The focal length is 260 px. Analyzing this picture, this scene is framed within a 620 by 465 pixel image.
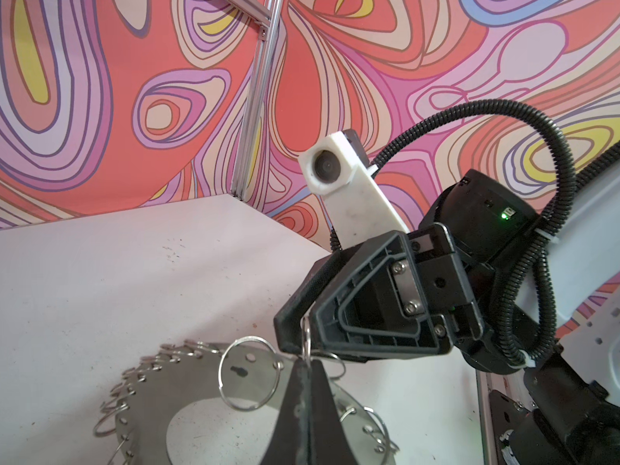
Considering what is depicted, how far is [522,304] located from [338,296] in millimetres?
129

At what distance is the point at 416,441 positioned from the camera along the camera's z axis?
1.035 ft

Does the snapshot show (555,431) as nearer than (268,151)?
Yes

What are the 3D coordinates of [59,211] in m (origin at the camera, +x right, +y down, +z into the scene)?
(-0.474, -0.037, 0.483)

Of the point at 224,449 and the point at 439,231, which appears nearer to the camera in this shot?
the point at 439,231

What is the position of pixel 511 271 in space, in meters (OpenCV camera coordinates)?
(0.123, 0.022, 0.162)

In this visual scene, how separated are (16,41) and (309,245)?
0.59m

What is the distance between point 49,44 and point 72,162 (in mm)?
176

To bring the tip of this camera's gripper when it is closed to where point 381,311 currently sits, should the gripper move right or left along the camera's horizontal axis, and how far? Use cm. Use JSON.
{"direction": "right", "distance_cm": 4.4}

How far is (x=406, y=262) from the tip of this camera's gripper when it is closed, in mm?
90

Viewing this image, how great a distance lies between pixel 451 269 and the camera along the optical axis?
6.12 inches

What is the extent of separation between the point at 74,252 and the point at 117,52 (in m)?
0.34

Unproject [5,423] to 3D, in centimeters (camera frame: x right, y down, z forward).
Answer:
(-25.6, 15.1, 21.7)

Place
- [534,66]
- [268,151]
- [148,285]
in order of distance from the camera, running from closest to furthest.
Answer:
1. [148,285]
2. [534,66]
3. [268,151]

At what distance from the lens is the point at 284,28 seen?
0.68 metres

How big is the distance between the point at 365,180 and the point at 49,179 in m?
0.57

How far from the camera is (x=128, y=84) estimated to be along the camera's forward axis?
49.6 cm

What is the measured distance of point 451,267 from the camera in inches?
6.12

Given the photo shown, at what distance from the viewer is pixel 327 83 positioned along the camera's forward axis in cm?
65.1

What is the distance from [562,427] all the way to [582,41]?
540mm

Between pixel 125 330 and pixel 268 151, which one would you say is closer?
pixel 125 330

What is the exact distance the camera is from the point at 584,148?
0.46 m

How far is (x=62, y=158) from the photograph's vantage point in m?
0.46

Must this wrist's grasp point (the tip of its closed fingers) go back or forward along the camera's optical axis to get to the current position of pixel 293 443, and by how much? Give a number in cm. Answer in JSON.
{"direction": "back", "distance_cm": 3.4}

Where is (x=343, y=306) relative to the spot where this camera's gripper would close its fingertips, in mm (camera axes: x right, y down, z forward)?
(18, -15, 32)

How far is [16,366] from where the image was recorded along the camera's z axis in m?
0.25

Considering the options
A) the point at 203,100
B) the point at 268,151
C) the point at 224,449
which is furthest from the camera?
the point at 268,151
